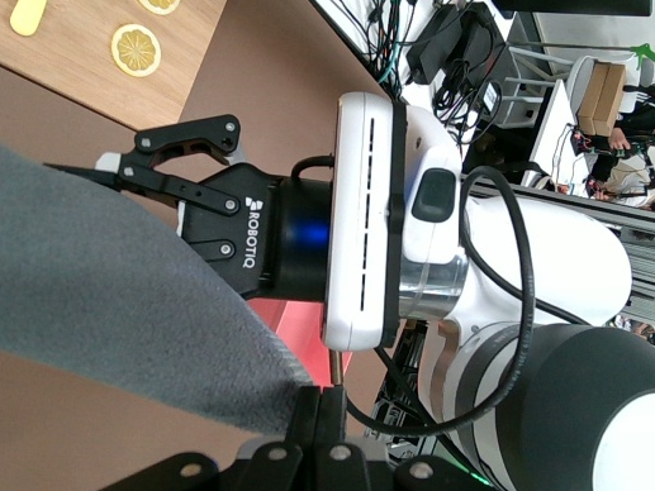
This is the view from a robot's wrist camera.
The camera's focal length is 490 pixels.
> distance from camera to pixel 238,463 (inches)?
The camera is 4.9 inches from pixel 238,463.
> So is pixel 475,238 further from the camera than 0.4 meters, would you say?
No
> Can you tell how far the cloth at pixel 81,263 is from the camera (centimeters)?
17.5 centimeters.
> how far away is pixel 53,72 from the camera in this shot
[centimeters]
Maybe 51.0 centimeters.
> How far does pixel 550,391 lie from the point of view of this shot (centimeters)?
23.0 centimeters or so.
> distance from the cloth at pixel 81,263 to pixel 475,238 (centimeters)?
Around 20.8 centimeters.
